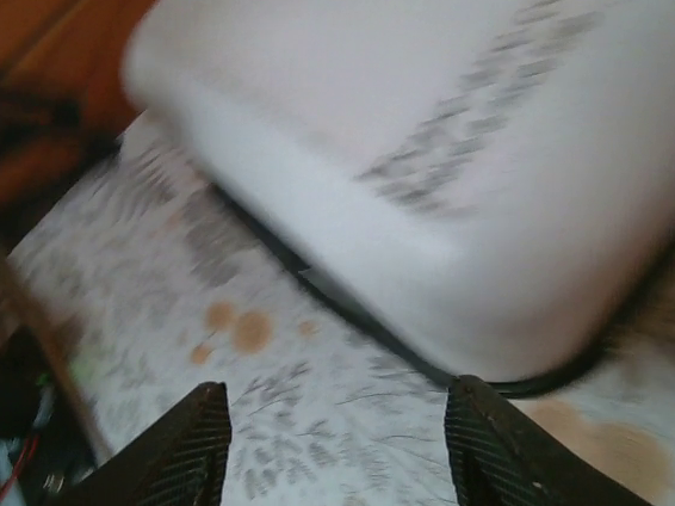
How far from the camera would you say the surface at (154,60) is? Tell me briefly.
Close to 0.240 m.
Would you say the surface at (667,24) lies more than 0.22 m from where the camera is?
no
Is the surface at (650,316) nearer to the point the photo was taken from than the surface at (481,187)?
no
How far from the camera would you say the surface at (303,328) is? Tell me briefly.
Around 0.387 m.
the depth at the surface at (636,234)? Tell me briefly.
That's 0.148 m.
